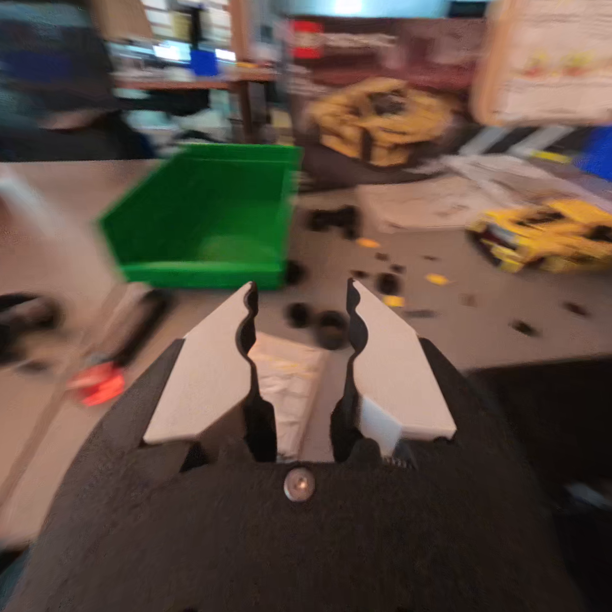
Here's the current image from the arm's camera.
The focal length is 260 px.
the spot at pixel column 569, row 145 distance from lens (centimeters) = 131
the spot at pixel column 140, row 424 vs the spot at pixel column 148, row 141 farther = spot at pixel column 148, row 141
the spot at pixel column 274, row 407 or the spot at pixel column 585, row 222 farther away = spot at pixel column 585, row 222
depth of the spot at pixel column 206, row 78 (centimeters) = 146
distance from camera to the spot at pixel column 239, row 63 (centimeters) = 176
